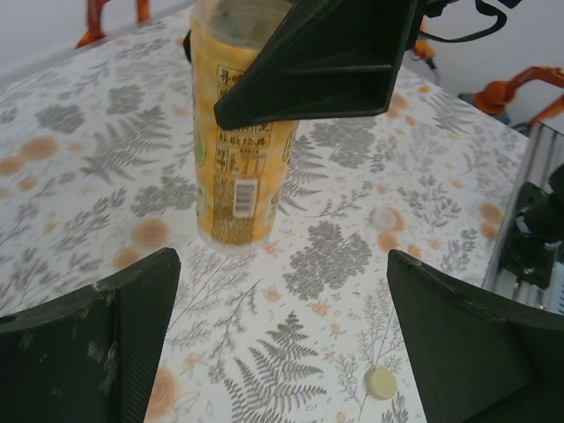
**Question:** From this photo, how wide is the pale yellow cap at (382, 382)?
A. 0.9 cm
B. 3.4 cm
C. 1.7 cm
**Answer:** B. 3.4 cm

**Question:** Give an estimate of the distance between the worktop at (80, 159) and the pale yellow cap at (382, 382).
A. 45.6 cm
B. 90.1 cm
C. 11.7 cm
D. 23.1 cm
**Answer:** A. 45.6 cm

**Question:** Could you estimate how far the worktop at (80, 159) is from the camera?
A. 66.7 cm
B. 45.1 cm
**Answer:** B. 45.1 cm

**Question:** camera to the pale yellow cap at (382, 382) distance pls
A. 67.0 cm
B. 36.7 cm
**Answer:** B. 36.7 cm

